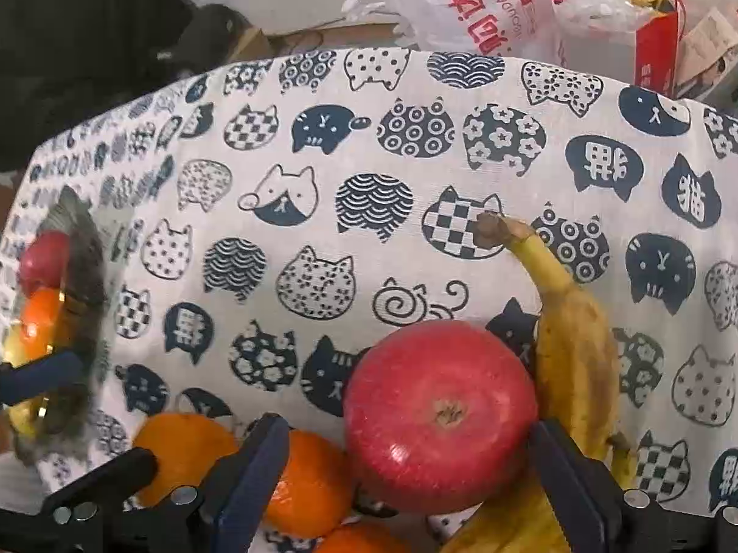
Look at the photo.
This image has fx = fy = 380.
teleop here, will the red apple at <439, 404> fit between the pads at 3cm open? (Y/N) N
